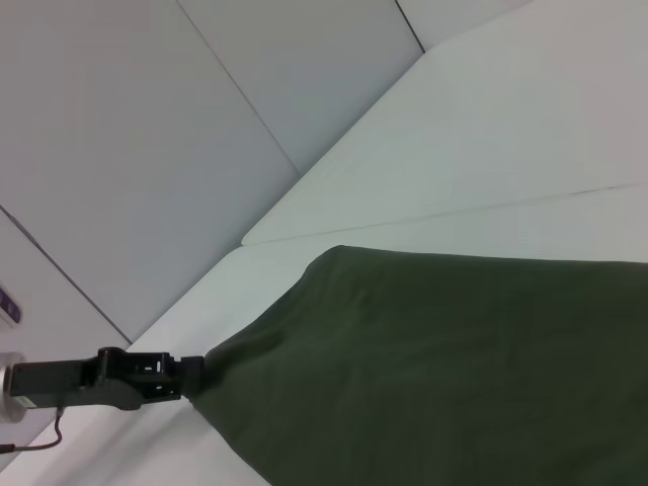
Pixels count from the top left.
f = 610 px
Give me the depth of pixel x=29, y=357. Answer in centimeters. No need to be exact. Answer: ~76 centimeters
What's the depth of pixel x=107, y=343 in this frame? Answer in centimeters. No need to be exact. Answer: ~82 centimeters
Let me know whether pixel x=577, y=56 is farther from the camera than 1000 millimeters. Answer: No
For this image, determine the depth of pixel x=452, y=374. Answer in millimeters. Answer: ~381 millimeters
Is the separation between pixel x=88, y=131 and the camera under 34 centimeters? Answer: No
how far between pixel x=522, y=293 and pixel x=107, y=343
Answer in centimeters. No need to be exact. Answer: ~60 centimeters
